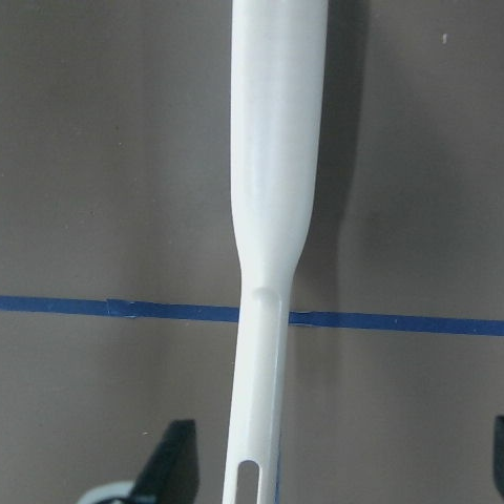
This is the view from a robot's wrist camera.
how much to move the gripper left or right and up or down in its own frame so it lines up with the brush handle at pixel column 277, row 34 2.4 centimeters left; 14.2 centimeters up
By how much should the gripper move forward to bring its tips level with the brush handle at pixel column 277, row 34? 4.5 centimeters
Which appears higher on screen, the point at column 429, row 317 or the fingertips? the point at column 429, row 317
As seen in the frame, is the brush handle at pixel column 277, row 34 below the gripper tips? no
